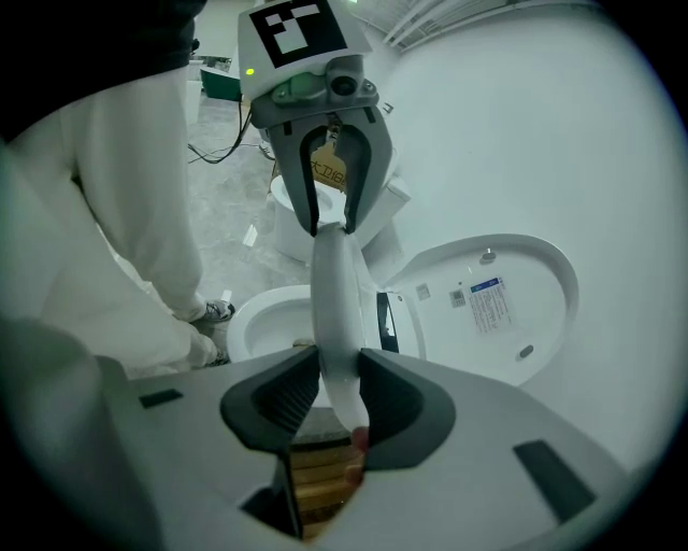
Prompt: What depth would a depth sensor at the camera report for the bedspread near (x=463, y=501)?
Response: No bedspread in view, so I can't say.

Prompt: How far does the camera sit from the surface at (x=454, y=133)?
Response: 63.4 cm.

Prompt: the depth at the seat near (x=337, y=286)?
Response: 11.5 cm.

